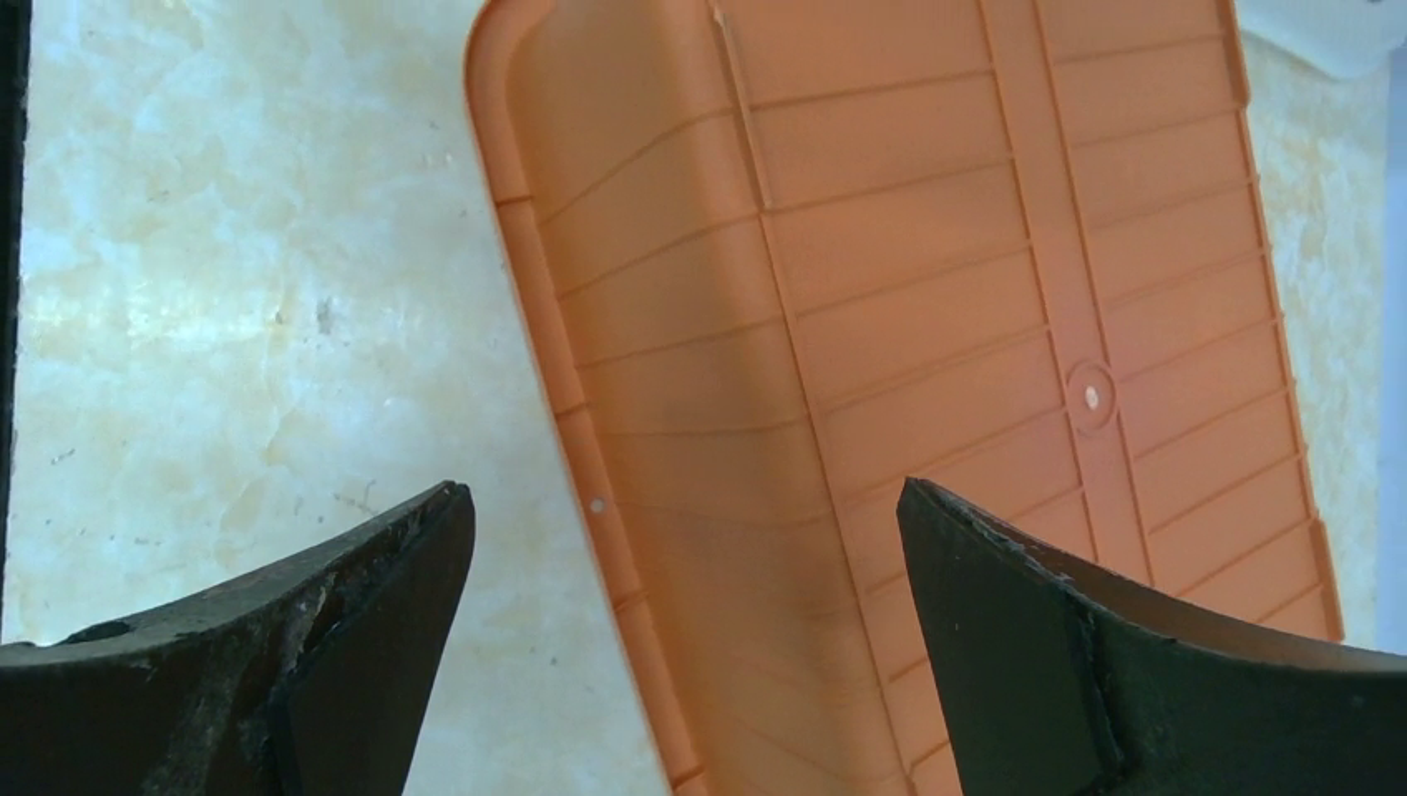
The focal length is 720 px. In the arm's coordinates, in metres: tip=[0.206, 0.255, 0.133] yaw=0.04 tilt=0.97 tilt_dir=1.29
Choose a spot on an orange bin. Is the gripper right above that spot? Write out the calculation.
Orange bin: at (881, 224)
Spot straight below the gripper: (550, 467)
Error right in the picture ~ 0.065 m
Error up in the picture ~ 0.069 m
Picture right, in the arm's axes = (cos(yaw), sin(yaw)) = (cos(0.04), sin(0.04)) = (0.999, 0.040)
Picture up, in the arm's axes = (-sin(yaw), cos(yaw)) = (-0.040, 0.999)
Move = error right * picture right + error up * picture up = 0.065 * (0.999, 0.040) + 0.069 * (-0.040, 0.999) = (0.062, 0.072) m
Goal = tip + move = (0.206, 0.255) + (0.062, 0.072) = (0.268, 0.327) m
Length of the move = sqrt(0.062**2 + 0.072**2) = 0.095 m
Lined up (within 0.02 m)? 0.095 >= 0.02, so no
